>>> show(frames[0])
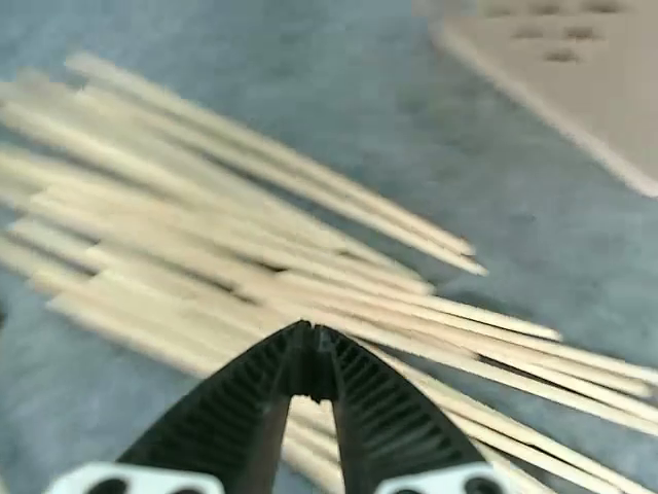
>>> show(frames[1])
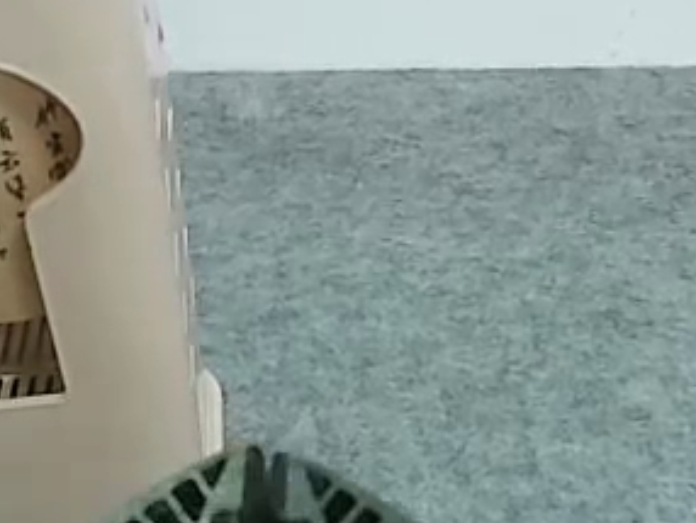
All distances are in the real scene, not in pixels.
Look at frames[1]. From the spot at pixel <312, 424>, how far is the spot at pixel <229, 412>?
0.9 in

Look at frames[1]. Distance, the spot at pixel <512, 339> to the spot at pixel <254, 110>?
6.6 in

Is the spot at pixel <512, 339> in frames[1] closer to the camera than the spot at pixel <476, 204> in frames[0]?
no

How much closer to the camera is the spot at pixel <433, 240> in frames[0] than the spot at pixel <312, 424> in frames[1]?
3.4 in

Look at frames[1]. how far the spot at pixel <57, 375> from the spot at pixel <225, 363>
3.7 in

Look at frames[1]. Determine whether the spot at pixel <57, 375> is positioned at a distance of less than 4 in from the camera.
no

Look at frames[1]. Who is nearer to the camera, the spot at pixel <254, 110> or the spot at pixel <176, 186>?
the spot at pixel <176, 186>

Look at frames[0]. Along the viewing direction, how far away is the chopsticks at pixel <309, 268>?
7.7 in

